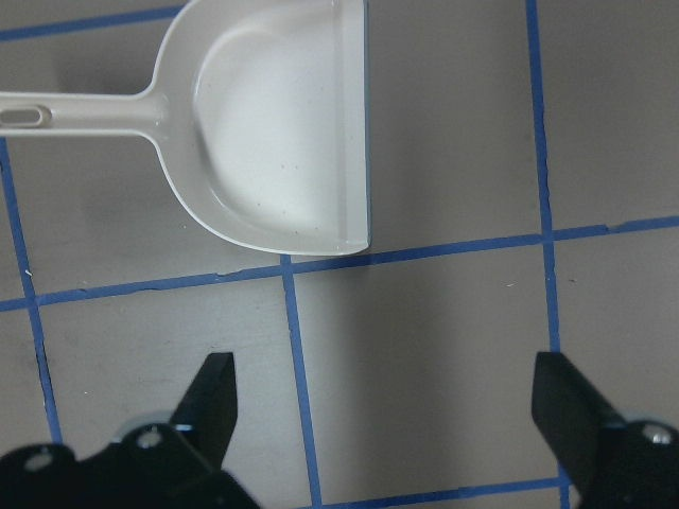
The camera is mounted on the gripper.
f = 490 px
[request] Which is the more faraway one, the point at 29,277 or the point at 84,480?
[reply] That's the point at 29,277.
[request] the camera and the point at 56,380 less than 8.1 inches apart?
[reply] No.
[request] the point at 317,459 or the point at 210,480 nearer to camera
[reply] The point at 210,480 is closest.
